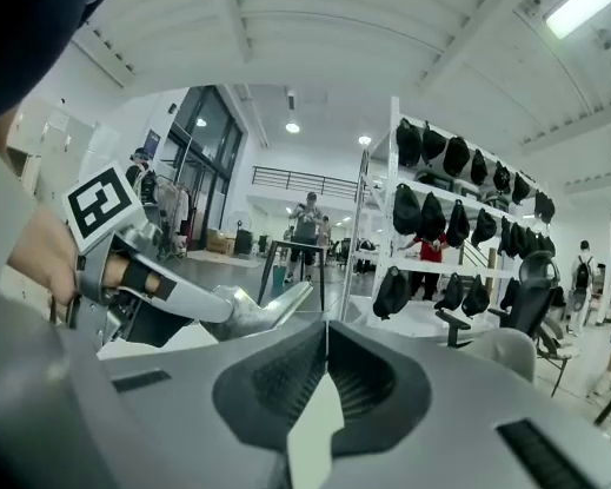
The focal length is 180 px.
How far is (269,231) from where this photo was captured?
6785 mm

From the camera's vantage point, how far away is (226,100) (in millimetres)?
4263

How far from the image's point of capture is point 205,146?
14.106 ft

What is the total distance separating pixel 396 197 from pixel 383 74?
1.638 metres

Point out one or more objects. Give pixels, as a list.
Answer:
- plate (281,306)

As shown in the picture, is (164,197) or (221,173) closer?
(164,197)

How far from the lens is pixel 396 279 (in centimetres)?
78.1

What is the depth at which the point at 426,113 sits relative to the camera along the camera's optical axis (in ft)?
4.924

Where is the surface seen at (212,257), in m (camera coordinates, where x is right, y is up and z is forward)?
(-2.421, -0.356, 4.438)

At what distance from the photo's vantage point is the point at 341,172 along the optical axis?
6.111 metres

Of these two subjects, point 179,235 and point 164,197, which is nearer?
point 164,197

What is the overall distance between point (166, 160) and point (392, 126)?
4.598m

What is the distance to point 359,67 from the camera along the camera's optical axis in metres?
1.259

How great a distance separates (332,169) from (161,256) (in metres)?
5.731

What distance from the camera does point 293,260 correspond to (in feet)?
11.177

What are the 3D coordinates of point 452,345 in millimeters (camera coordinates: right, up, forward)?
(789, -583, 722)

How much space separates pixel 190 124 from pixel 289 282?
4365 mm

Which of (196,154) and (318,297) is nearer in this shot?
(318,297)
